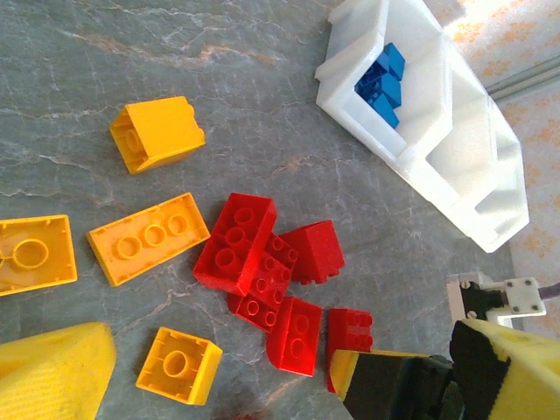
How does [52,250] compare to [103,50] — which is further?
[103,50]

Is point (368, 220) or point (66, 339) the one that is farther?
point (368, 220)

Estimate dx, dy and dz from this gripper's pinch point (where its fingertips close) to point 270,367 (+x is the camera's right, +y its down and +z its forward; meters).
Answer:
(-0.005, 0.077, 0.151)

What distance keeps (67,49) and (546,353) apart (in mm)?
252

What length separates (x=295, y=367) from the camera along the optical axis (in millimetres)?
231

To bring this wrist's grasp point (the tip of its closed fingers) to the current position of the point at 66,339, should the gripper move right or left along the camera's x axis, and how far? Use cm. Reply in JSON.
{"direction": "left", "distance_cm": 5.1}

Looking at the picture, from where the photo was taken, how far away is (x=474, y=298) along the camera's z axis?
21.4 cm

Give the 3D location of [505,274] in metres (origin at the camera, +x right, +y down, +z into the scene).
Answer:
(0.401, 0.111, 0.596)

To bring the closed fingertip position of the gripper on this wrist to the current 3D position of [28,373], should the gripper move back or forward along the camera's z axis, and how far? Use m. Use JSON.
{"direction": "back", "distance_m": 0.027}

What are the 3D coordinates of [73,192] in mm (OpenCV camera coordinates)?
(-110, -10, 186)

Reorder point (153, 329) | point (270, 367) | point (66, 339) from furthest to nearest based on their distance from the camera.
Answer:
point (270, 367), point (153, 329), point (66, 339)

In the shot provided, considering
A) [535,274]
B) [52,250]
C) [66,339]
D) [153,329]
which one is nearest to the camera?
[66,339]

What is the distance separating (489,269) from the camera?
0.55 m

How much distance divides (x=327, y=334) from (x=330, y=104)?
0.20 meters

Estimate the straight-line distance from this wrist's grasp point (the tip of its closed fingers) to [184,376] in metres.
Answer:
0.12

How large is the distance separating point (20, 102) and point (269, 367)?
0.728 ft

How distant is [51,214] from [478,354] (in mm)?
193

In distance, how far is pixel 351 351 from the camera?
241 millimetres

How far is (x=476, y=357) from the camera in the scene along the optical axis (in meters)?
0.08

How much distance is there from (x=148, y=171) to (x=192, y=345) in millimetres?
108

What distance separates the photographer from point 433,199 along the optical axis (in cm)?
40.7

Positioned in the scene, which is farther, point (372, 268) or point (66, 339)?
point (372, 268)

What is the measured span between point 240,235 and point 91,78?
0.431 feet

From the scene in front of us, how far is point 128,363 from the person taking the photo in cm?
18.6

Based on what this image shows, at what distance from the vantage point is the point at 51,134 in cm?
18.5

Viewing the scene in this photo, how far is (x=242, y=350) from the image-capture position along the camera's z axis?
23.3 cm

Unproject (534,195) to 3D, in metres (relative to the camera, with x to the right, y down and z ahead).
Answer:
(0.514, -0.030, 0.677)
